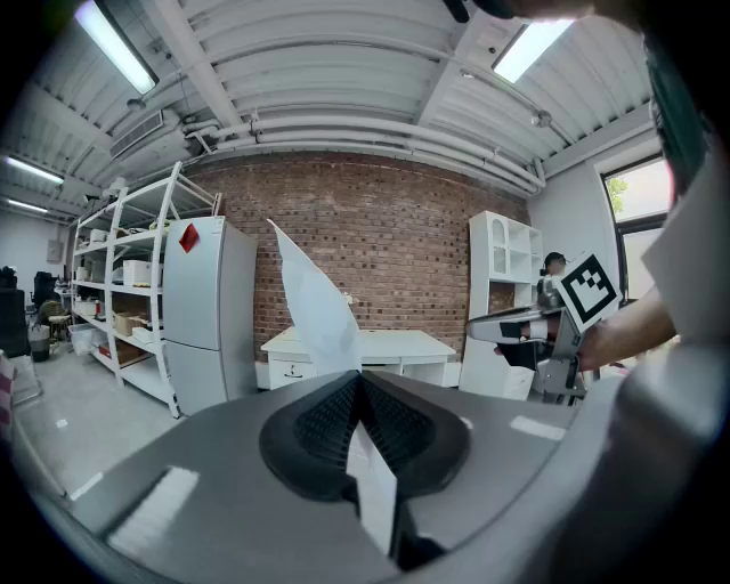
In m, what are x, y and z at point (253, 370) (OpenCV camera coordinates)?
(-1.018, 0.759, 1.371)

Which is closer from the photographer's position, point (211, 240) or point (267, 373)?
point (211, 240)

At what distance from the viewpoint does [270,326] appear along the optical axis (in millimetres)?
1461

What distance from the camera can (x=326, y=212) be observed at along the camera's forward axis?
152.6cm

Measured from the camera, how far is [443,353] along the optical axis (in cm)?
100.2

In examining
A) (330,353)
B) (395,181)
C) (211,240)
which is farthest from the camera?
(395,181)

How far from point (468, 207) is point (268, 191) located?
2.192 metres

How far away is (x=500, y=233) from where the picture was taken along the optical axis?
141.7 cm

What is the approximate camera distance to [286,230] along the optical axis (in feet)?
4.860

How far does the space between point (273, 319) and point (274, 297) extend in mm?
211

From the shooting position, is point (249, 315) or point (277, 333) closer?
point (249, 315)

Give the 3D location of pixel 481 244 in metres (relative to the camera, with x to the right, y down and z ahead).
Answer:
(1.177, -0.443, 1.470)

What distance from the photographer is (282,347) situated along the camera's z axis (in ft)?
3.133

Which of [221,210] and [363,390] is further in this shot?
[221,210]

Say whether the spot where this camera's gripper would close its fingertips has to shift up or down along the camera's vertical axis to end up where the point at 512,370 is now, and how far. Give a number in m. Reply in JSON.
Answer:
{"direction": "down", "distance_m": 0.641}

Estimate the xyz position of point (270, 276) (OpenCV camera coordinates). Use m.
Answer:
(-0.837, -0.118, 1.464)

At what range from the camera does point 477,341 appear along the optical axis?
4.945 feet

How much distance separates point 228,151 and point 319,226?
138.9 centimetres

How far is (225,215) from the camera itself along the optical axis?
1.398 metres

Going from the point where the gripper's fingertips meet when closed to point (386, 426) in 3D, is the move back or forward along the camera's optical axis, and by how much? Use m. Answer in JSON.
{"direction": "back", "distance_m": 0.033}

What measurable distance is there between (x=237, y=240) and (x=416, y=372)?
67.79 inches

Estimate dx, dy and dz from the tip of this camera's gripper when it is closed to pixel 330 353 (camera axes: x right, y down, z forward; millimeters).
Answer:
(-32, -6, 13)

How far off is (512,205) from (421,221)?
161.3 cm

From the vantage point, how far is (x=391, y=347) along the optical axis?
1.084 meters

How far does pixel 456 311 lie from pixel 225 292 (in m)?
2.050

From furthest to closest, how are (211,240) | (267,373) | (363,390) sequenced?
1. (267,373)
2. (211,240)
3. (363,390)

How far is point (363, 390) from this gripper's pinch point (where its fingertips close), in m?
0.017
